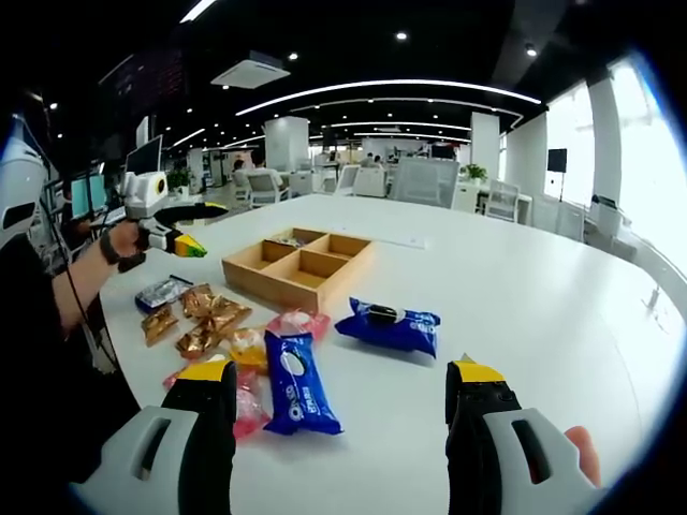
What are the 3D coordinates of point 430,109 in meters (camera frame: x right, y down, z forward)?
(2.270, -3.853, 4.487)

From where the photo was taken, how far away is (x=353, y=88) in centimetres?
383.3

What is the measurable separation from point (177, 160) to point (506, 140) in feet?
28.972

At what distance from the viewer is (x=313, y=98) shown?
4239mm

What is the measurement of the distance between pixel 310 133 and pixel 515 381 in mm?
6348

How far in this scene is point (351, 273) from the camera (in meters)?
0.355

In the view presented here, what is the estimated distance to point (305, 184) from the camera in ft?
11.801

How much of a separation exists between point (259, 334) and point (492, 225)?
0.893 m

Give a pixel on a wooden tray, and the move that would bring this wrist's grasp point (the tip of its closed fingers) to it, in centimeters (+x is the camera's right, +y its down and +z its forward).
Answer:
(297, 268), offset (-8.9, -4.2, 26.7)

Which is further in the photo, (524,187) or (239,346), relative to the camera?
(524,187)

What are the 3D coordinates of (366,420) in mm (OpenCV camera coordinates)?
(21, 138, 160)

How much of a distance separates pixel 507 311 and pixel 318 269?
1.066 feet

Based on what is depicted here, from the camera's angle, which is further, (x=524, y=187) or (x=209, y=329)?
(x=524, y=187)

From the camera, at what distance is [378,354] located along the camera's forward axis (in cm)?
23.3

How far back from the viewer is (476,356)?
21.4 centimetres

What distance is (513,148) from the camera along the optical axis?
150.83 inches

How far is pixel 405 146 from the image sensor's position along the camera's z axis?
5.031 metres

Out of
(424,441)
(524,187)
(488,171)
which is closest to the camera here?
(424,441)
